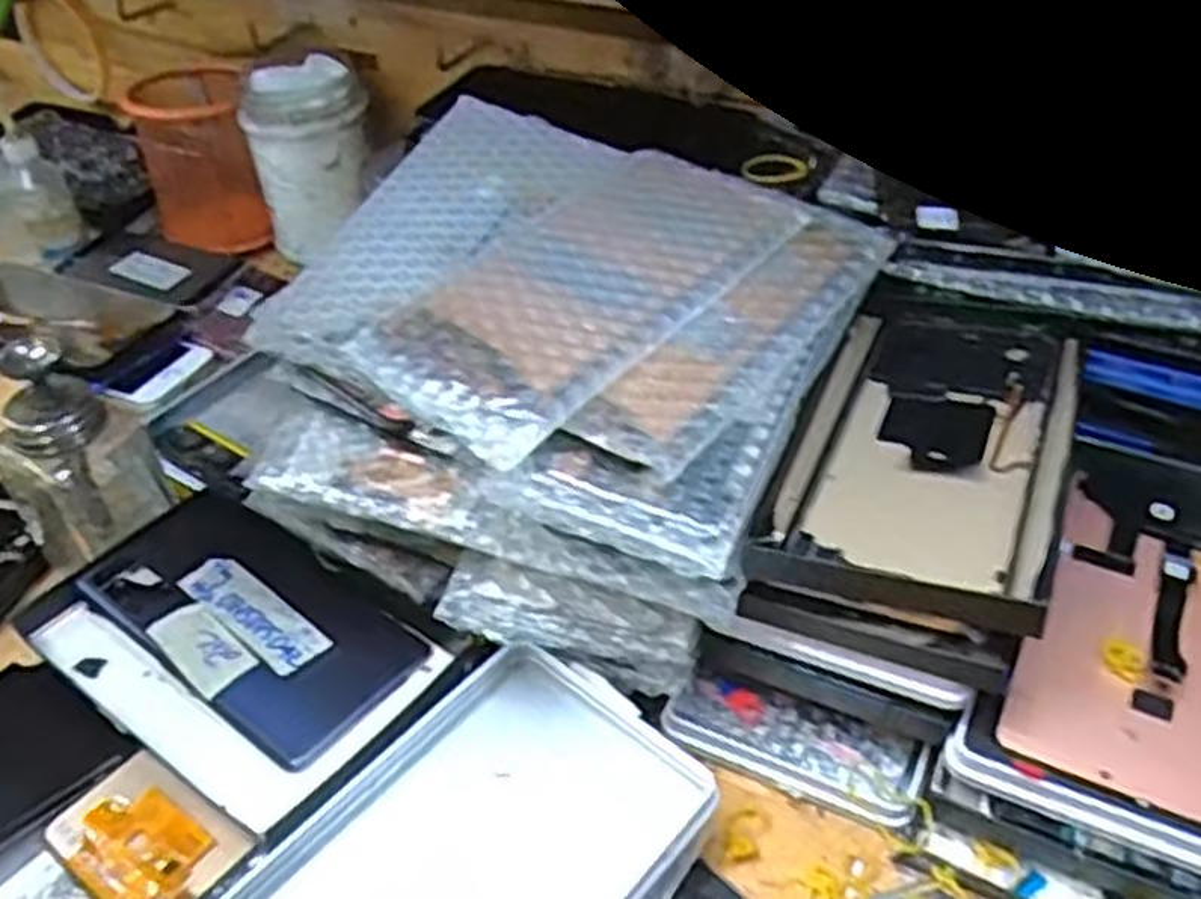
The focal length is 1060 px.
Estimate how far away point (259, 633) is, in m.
0.45
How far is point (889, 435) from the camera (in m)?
0.40
